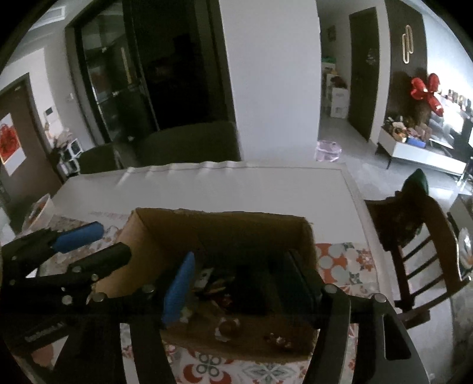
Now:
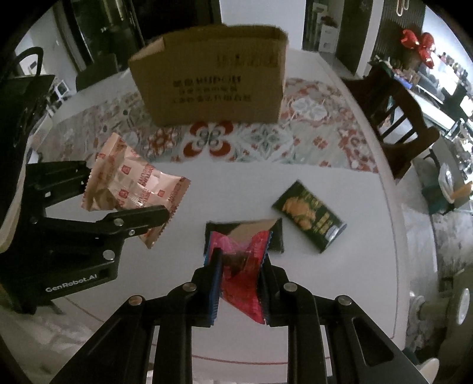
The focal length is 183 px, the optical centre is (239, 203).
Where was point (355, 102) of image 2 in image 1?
[386, 273]
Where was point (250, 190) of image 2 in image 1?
out of view
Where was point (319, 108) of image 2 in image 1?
hidden
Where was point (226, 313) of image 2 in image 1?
out of view
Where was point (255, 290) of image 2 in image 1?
moved
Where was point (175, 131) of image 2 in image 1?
[172, 343]
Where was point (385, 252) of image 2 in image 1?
out of view
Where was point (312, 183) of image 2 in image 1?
out of view
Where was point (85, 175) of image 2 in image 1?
moved
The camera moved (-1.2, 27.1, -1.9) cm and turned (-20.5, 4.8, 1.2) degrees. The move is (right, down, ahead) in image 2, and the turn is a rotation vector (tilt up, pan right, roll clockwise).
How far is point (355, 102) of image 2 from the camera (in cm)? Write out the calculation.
In image 1: (386, 273)
Lens distortion: too large to triangulate
Depth by eye ≈ 31.9 cm
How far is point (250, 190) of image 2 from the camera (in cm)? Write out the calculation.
In image 1: out of view, so can't triangulate
Depth by eye ≈ 23.6 cm
